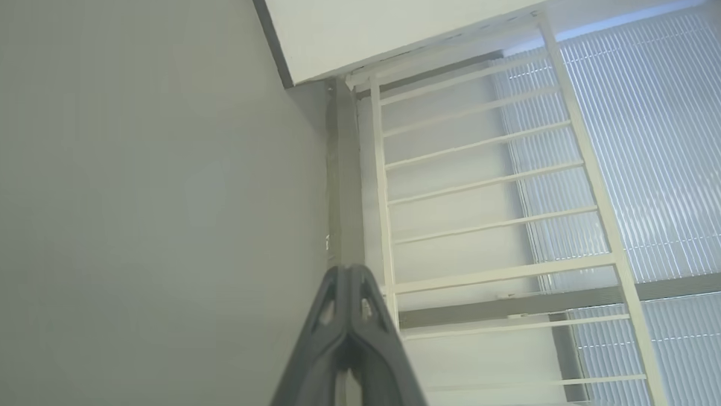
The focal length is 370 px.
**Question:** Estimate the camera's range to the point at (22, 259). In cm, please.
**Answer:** about 50.6 centimetres

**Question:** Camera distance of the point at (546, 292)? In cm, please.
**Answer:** about 109.3 centimetres

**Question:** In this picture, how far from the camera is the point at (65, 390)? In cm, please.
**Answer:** about 51.3 centimetres

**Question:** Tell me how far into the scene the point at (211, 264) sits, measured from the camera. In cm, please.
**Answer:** about 83.5 centimetres

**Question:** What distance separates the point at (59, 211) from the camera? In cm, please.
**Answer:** about 56.8 centimetres

